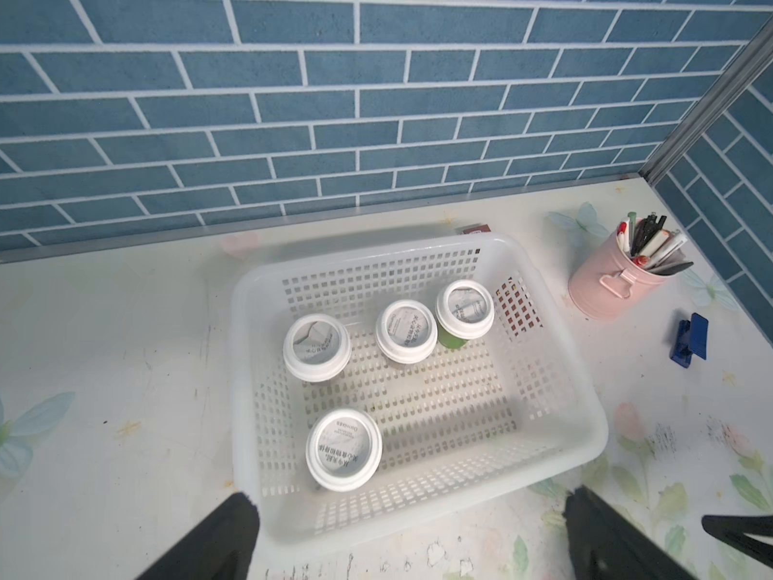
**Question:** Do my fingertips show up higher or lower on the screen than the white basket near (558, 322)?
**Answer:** In the frame, the fingertips appear lower than the white basket near (558, 322).

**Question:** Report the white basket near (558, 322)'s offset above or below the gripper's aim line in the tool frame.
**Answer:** The TCP, moving up or down in the tool frame to center on the white basket near (558, 322), needs to go 0.091 meters down.

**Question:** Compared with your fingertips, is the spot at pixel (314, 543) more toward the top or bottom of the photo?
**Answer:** The spot at pixel (314, 543) is closer to the bottom edge than the fingertips.

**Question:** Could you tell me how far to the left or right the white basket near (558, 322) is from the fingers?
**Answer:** 0.170 meters right to line up with the white basket near (558, 322).

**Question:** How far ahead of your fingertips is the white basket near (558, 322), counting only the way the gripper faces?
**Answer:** Something like 0.261 meters.

